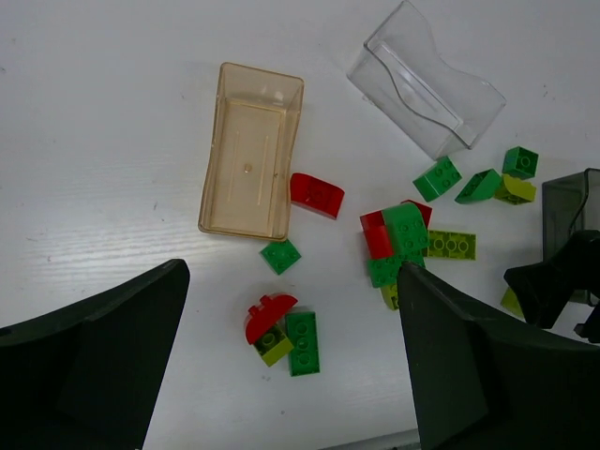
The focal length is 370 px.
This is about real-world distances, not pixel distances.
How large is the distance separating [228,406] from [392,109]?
383 millimetres

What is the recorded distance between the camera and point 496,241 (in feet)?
1.519

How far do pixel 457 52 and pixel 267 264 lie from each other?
371 mm

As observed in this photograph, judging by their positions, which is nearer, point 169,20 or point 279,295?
point 279,295

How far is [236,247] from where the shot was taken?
391 millimetres

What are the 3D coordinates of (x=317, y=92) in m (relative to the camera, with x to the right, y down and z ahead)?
(0.020, -0.158, 0.428)

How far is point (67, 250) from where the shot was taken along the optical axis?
1.164 feet

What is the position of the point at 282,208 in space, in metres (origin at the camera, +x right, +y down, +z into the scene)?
(-0.019, -0.022, 0.404)

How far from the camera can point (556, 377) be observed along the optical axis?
4.9cm

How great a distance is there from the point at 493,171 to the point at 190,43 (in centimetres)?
37.6

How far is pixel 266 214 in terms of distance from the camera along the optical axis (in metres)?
0.401

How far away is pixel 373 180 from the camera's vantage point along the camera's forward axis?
43.3cm

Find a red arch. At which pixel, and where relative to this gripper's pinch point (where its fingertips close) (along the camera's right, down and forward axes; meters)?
[267,314], offset (-0.026, 0.068, 0.212)

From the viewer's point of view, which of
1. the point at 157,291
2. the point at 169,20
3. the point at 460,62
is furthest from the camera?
the point at 460,62

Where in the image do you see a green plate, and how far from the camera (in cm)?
(302, 342), 39.0 cm

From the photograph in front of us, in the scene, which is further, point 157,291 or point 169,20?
point 169,20

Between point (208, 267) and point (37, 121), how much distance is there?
222mm

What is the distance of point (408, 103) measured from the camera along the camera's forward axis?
17.84 inches

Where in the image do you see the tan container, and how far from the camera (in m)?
(248, 156), 0.402 m

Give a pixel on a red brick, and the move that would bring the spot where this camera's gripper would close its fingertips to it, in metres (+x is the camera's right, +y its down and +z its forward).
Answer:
(315, 194), offset (0.023, -0.053, 0.248)

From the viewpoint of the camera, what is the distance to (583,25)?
20.80 inches
